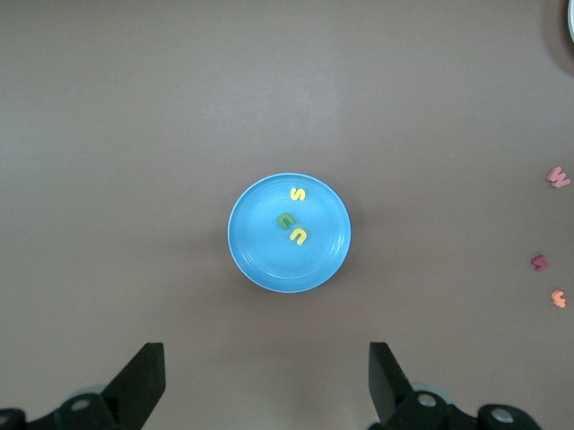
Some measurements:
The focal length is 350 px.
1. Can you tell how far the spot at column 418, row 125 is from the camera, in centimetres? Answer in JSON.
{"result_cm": 55.5}
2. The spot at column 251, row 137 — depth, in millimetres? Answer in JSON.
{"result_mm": 552}
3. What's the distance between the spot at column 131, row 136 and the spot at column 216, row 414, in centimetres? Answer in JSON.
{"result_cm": 51.8}
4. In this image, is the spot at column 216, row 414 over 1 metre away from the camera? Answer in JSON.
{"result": false}
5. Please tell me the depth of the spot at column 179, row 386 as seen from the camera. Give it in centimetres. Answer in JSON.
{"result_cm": 63.1}
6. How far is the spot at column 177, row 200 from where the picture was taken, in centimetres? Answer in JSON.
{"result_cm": 56.8}
